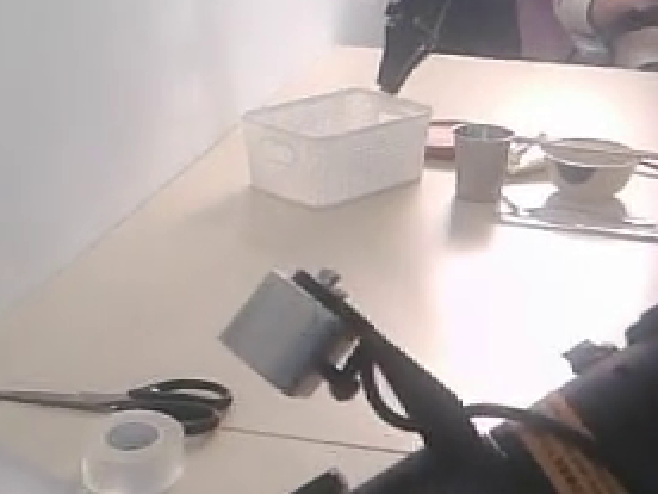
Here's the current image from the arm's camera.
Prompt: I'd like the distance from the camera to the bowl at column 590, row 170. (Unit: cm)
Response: 129.5 cm from the camera.

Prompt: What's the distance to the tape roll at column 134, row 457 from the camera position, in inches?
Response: Roughly 29.9 in from the viewpoint.

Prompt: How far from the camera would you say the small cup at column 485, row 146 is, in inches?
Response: That's 50.7 in.

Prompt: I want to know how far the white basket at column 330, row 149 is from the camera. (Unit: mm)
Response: It's roughly 1241 mm from the lens.

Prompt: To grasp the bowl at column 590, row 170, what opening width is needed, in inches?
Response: The bowl at column 590, row 170: about 3.7 in.

